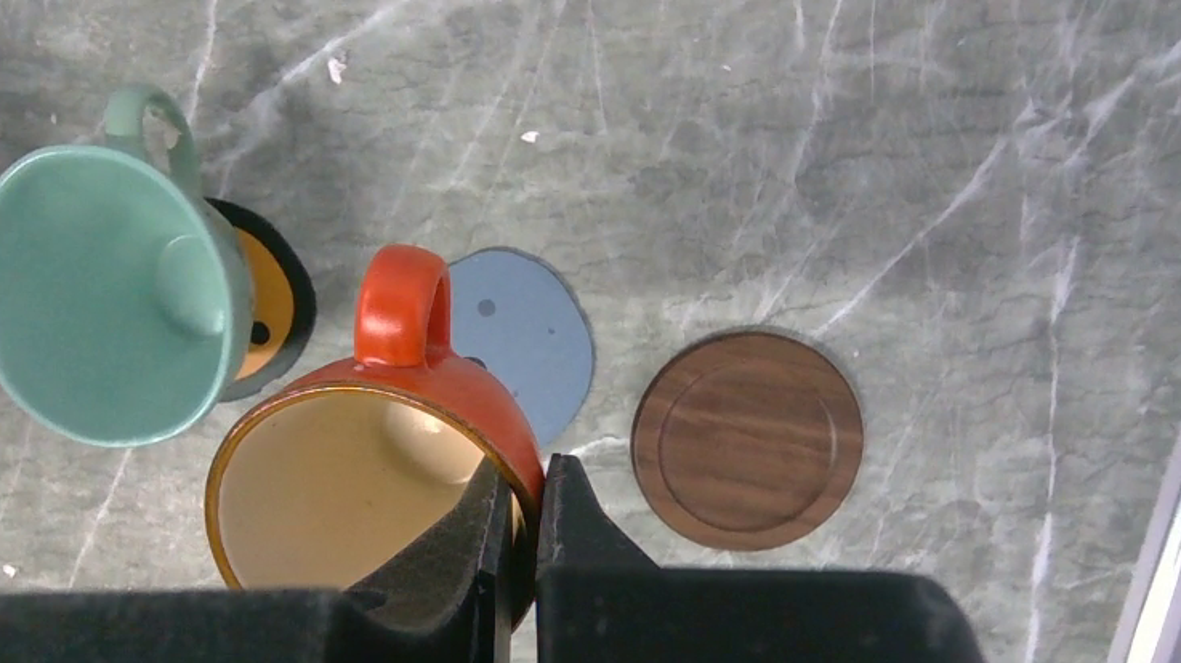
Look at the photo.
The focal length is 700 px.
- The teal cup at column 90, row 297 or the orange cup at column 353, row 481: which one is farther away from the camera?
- The teal cup is farther.
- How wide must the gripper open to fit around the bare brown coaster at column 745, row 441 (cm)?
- Close to 9.0 cm.
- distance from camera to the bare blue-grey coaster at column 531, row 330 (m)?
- The camera is 0.273 m from the bare blue-grey coaster at column 531, row 330.
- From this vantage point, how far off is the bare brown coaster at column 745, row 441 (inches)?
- 10.8 in, roughly.
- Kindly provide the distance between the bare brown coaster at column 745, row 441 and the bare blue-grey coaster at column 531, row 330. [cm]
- Roughly 9.5 cm.
